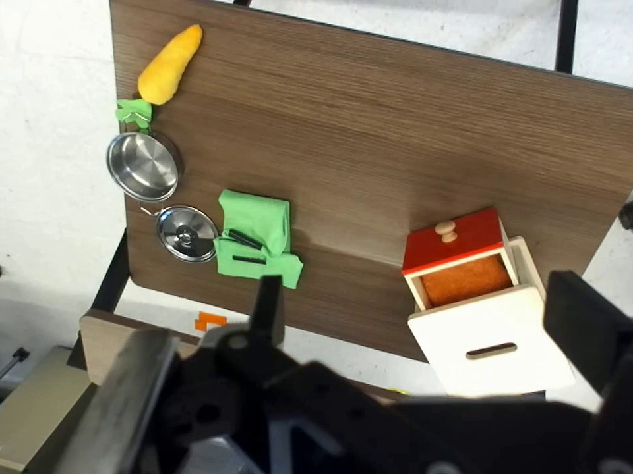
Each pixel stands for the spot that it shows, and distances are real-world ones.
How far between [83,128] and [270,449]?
164.2 centimetres

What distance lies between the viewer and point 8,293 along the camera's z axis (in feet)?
6.769

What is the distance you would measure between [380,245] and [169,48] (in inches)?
14.14

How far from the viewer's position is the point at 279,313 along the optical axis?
139 millimetres

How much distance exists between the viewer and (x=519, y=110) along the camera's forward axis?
52.1 cm

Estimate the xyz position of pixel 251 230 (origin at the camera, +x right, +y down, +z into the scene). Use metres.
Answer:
(-0.089, -0.009, 0.672)

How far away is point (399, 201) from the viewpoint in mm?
615

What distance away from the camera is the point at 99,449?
0.083 m

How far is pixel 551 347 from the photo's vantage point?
0.523 m

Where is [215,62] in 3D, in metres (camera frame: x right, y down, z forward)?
(-0.121, -0.209, 0.587)

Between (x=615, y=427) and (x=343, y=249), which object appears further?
(x=343, y=249)

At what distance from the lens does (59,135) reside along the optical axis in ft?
5.146

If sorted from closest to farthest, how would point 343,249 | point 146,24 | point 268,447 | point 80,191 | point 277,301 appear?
1. point 268,447
2. point 277,301
3. point 146,24
4. point 343,249
5. point 80,191

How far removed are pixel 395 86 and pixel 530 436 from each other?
1.660 feet

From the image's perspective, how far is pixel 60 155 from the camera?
161.0 cm

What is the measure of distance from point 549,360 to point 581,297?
17.76 inches

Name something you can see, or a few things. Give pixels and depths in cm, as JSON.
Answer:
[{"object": "pale wooden box", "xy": [461, 328], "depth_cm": 53.6}, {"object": "drawer", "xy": [473, 239], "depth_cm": 52.3}]

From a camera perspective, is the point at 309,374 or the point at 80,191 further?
the point at 80,191
